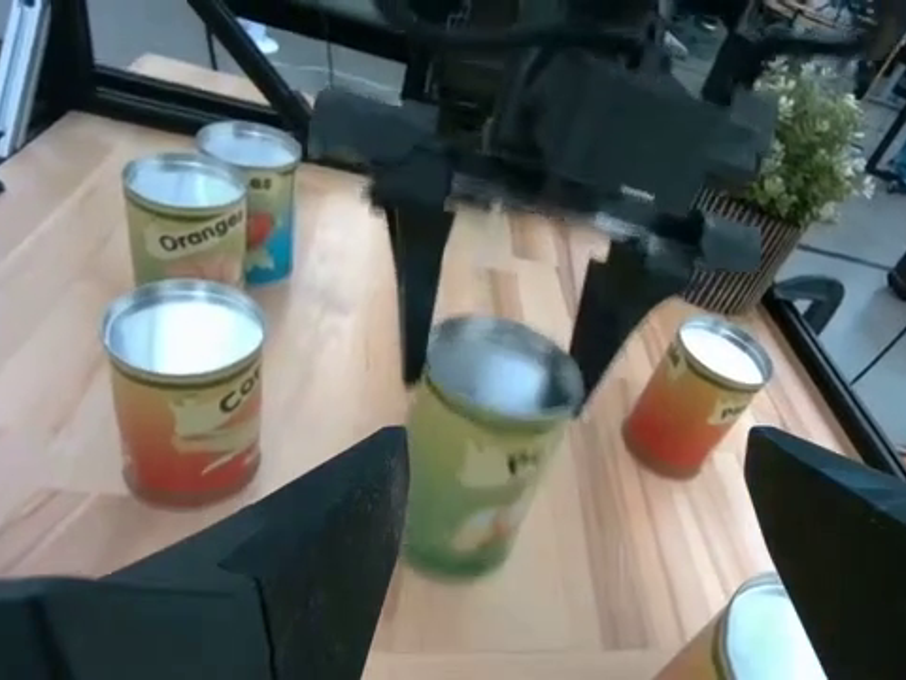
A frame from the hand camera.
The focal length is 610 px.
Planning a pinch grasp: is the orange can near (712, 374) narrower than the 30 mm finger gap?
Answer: no
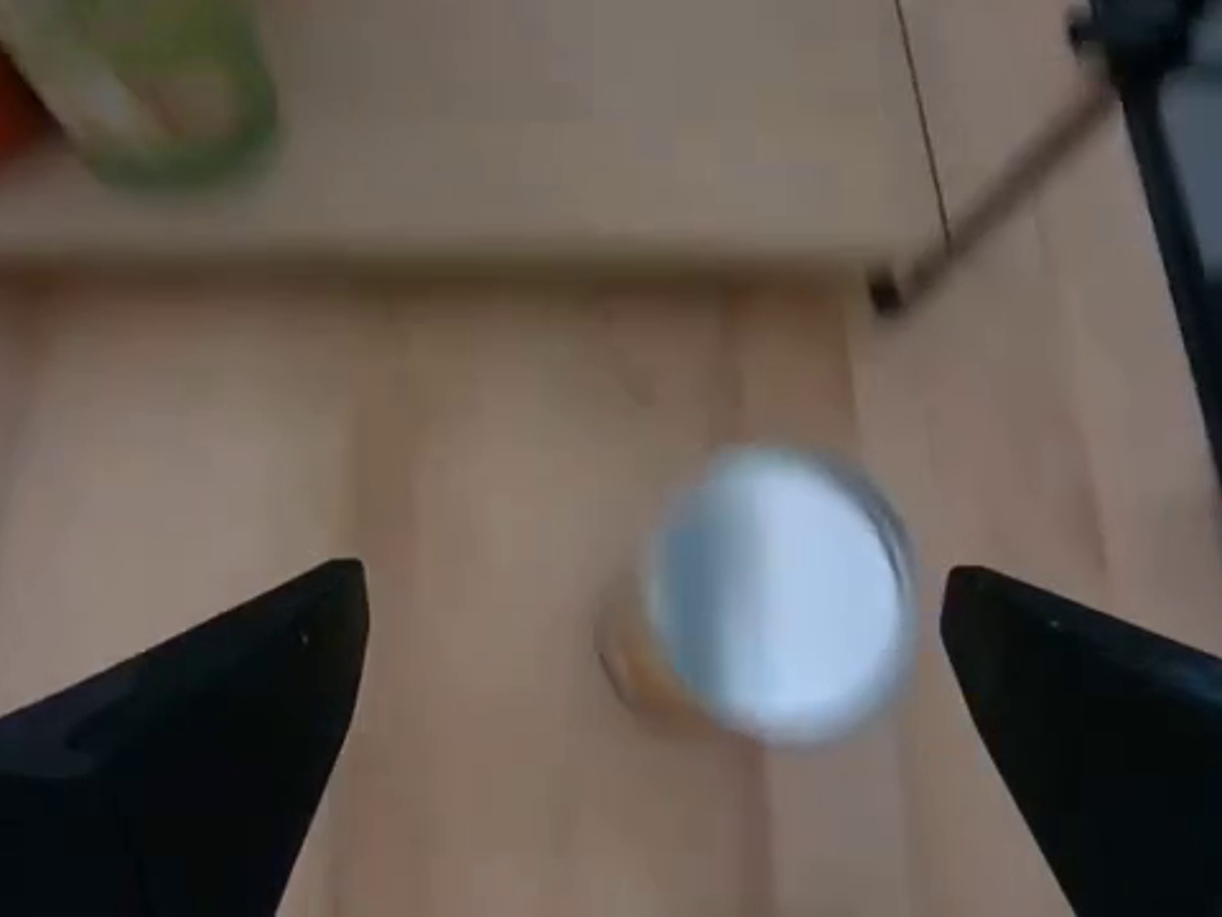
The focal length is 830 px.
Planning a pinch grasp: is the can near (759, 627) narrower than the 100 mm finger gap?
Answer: yes
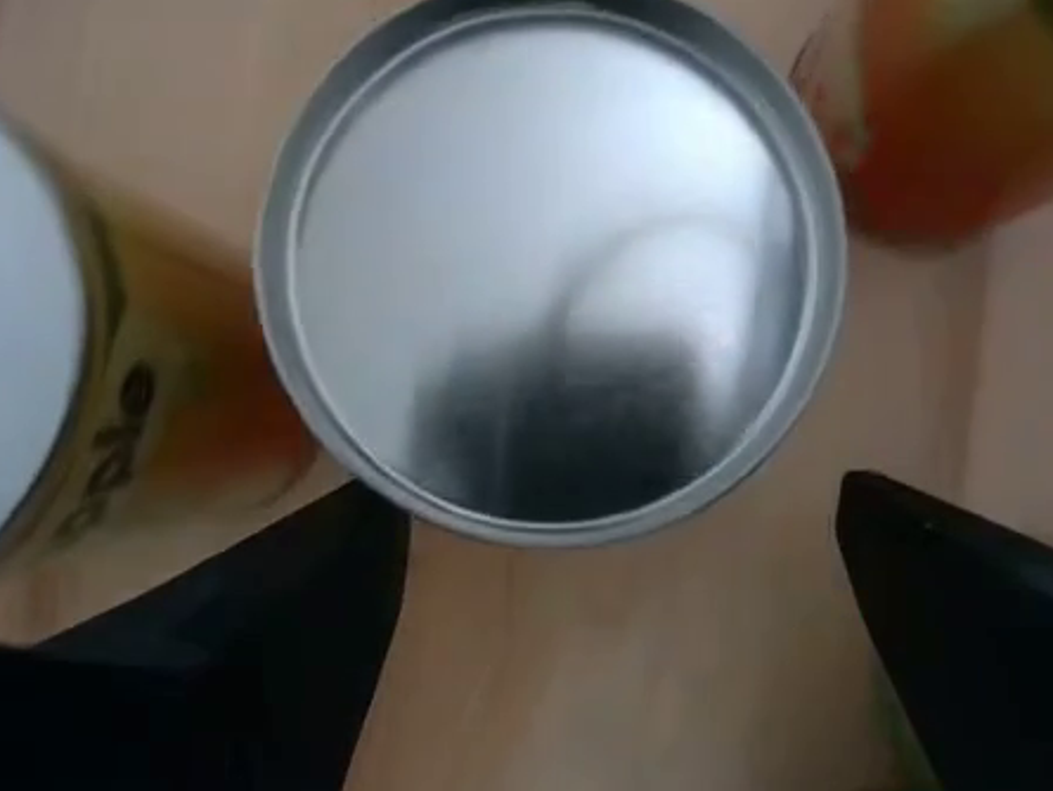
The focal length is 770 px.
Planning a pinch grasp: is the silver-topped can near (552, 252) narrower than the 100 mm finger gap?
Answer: yes
